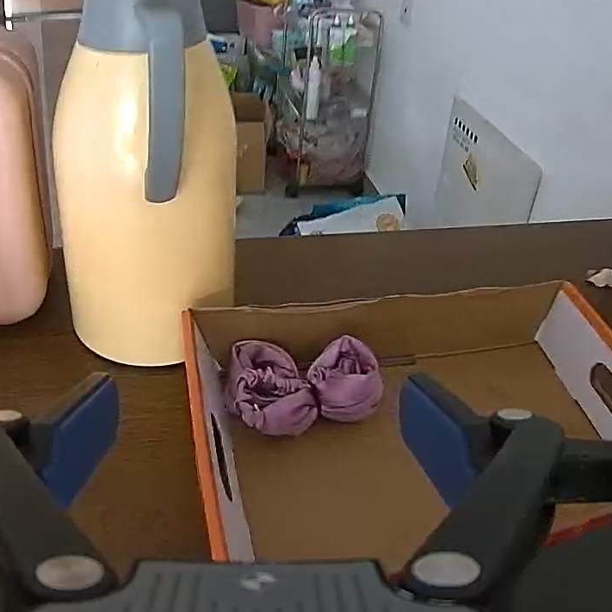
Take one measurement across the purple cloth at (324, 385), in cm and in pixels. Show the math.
True size ≈ 10.8 cm
Endpoints: (229, 389), (382, 383)
Apparent size = √((382 - 229)² + (389 - 383)²) = 153 px
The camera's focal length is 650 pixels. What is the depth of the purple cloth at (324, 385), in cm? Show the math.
Depth = focal length × true size / apparent size = 650 × 10.8 / 153 = 45.9 cm
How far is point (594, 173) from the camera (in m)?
1.07
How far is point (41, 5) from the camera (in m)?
4.32
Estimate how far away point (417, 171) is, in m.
1.84
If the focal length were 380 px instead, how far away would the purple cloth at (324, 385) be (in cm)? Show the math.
Depth = focal length × true size / apparent size = 380 × 10.8 / 153 = 26.8 cm
